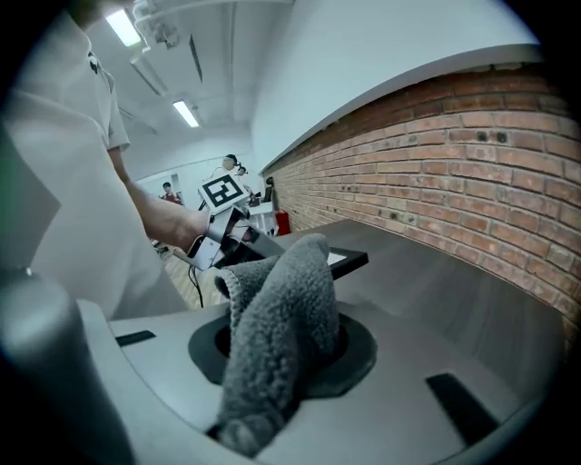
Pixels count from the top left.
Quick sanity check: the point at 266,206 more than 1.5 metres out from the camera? Yes.
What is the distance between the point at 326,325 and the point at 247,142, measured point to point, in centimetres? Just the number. 461
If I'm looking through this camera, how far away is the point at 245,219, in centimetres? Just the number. 21
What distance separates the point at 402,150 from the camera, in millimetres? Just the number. 467
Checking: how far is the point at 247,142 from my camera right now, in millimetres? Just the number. 3606
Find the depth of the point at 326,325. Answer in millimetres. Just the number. 61
